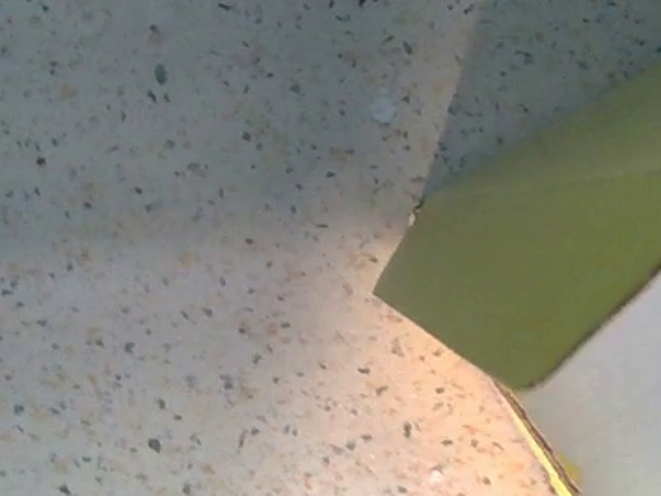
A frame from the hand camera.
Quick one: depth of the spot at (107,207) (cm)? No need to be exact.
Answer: 21 cm or so.
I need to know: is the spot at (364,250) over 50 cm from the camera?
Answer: No.
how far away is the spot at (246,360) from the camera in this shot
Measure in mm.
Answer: Close to 211 mm.
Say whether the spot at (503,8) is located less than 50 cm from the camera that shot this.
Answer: Yes.
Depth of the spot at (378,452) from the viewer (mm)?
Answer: The depth is 212 mm.
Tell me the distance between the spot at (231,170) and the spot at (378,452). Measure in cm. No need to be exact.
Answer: About 9 cm.
